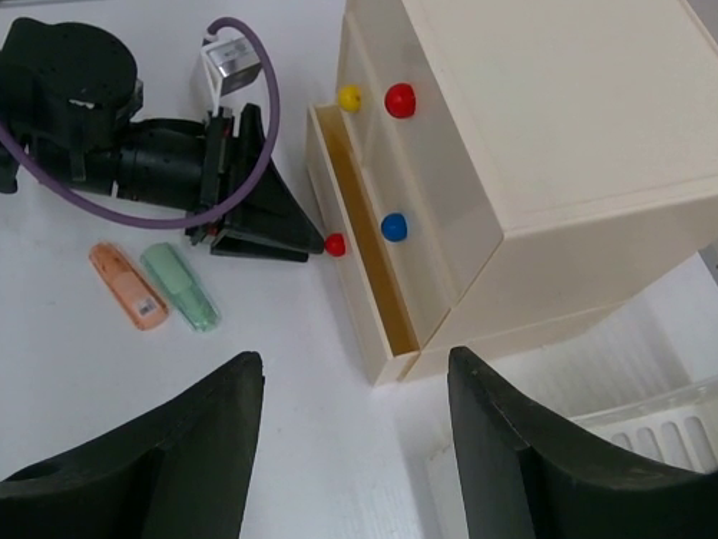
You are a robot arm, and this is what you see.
Input: Distance from camera: which is greater, point (x=677, y=238) or point (x=242, y=230)?
Output: point (x=242, y=230)
Input: I'm trying to tell which is farther from the camera, point (x=648, y=16) or point (x=198, y=135).
Output: point (x=198, y=135)
Input: the camera and point (x=477, y=113) less than 100 mm apart? Yes or no?
Output: no
Input: What depth does the camera see point (x=331, y=245) at?
Output: 446 mm
